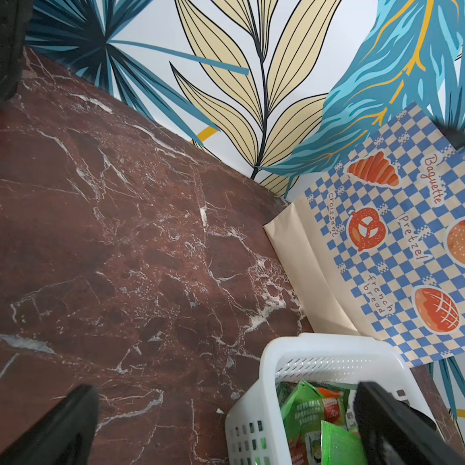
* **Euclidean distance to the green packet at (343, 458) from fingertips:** 17.9 cm
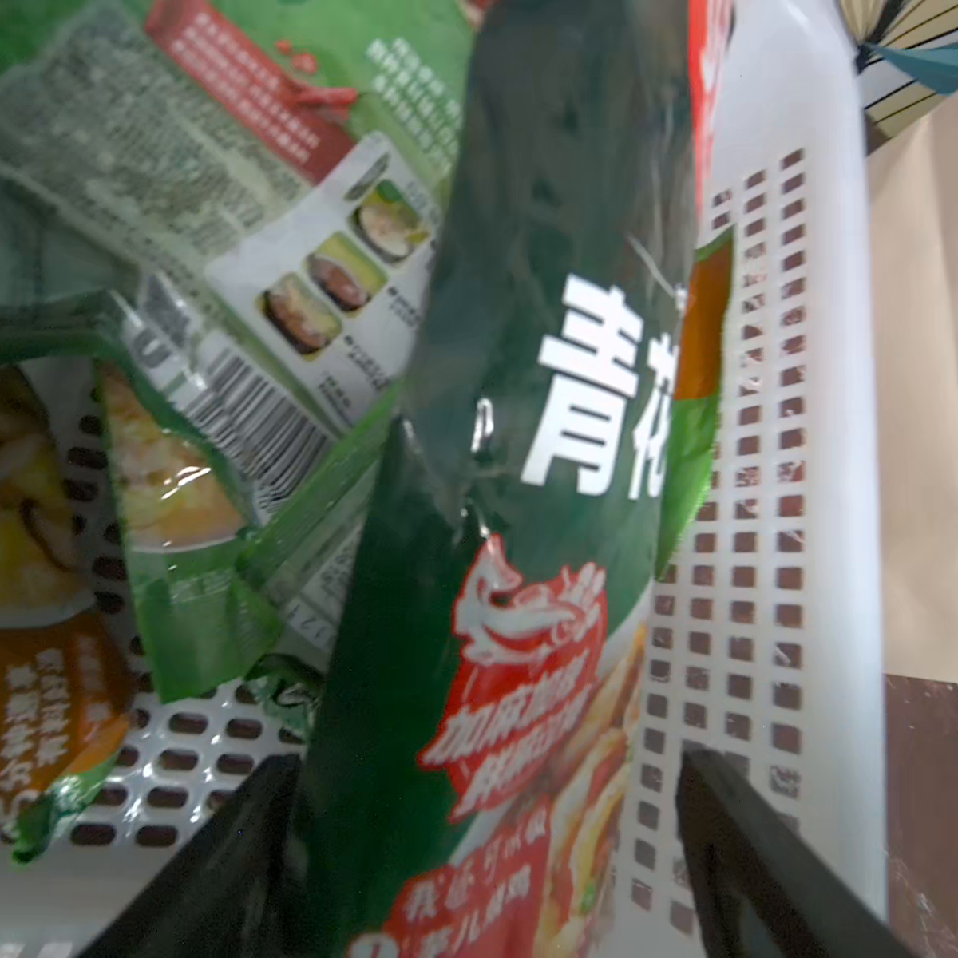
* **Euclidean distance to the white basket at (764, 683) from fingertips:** 10.1 cm
